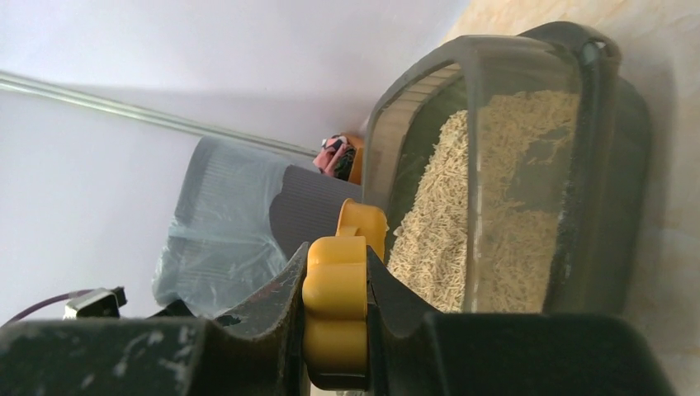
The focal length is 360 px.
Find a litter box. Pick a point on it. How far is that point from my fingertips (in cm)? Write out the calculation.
Where the fingertips would meet: at (340, 249), depth ≈ 14.9 cm
Litter box: at (574, 181), depth ≈ 16.4 cm
Forward = object depth - fingertip depth = 16.4 - 14.9 = 1.5 cm
Right of the fingertips ≈ 10.8 cm
Down from the fingertips ≈ -2.9 cm
Distance = √(forward² + right² + down²) = √(1.5² + 10.8² + (-2.9)²) = 11.3 cm
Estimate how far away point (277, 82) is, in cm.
78.4
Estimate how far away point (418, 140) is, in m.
0.397
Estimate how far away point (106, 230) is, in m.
0.892
